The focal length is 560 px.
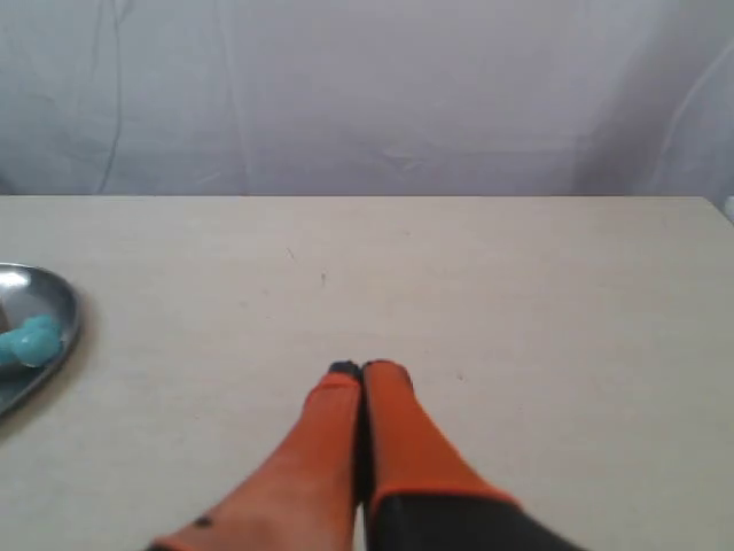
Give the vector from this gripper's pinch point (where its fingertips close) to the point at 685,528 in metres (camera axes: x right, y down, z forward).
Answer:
(0.186, 0.128, 0.209)

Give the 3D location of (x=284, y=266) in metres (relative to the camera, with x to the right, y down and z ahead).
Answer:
(-0.083, 0.014, 0.583)

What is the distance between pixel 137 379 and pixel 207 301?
0.347 ft

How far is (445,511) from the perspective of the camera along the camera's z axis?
0.066m

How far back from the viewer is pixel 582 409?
0.408m

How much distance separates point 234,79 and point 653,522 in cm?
67.3

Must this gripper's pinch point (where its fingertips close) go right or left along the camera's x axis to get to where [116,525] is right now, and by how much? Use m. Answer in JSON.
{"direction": "left", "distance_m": 0.149}

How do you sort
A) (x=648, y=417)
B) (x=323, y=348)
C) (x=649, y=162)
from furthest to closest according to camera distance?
(x=649, y=162) → (x=323, y=348) → (x=648, y=417)

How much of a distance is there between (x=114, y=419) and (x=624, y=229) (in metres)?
0.532

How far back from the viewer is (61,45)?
760mm

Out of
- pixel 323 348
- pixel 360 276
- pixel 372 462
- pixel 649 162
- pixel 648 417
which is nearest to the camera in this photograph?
pixel 372 462

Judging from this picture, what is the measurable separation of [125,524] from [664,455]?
0.343 m

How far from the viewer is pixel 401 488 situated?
0.236ft

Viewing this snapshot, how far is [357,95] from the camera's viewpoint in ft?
2.474

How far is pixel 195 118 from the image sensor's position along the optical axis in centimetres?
80.6

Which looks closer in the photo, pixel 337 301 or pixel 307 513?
pixel 307 513

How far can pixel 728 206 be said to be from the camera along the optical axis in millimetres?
682

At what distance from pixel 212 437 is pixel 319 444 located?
1.130ft

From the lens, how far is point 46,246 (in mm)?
637

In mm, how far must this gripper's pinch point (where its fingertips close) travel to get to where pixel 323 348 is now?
357

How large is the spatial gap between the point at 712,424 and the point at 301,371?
297mm

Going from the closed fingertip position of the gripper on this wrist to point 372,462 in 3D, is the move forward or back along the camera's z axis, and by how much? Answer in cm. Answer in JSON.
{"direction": "back", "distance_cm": 2.7}

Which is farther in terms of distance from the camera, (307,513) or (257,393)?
(257,393)

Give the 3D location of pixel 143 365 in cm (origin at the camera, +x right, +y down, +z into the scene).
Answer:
(-18.0, 9.2, 46.2)

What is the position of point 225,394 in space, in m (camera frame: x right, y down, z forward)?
(-0.107, 0.108, 0.432)

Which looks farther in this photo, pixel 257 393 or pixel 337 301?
pixel 337 301

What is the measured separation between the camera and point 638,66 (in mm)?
695
